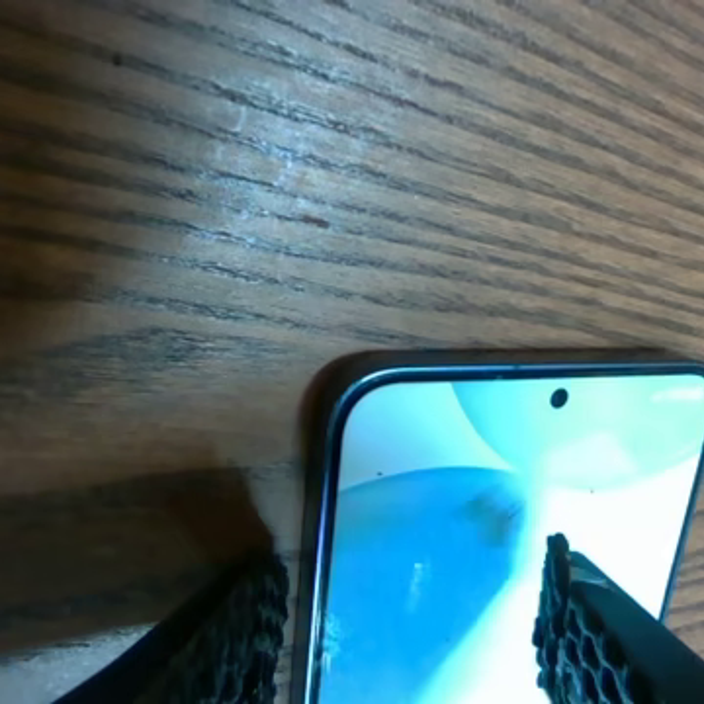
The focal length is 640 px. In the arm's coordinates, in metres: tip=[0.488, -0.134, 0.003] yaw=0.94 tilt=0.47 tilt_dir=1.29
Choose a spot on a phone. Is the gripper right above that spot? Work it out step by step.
Phone: pixel (454, 491)
Spot straight below the gripper: (402, 567)
Offset right in the picture ≈ 0.010 m
Offset up in the picture ≈ 0.011 m
Picture right, in the arm's axes = (cos(yaw), sin(yaw)) = (cos(0.94), sin(0.94)) = (0.590, 0.808)
Picture up, in the arm's axes = (-sin(yaw), cos(yaw)) = (-0.808, 0.590)
Move = offset right · picture right + offset up · picture up = 0.010 · (0.590, 0.808) + 0.011 · (-0.808, 0.590) = (-0.003, 0.015) m
New position = tip + move = (0.488, -0.134) + (-0.003, 0.015) = (0.485, -0.119) m
Distance to move = √((-0.003)² + 0.015²) = 0.015 m
Lined up (within 0.02 m)? 0.015 < 0.02, so yes
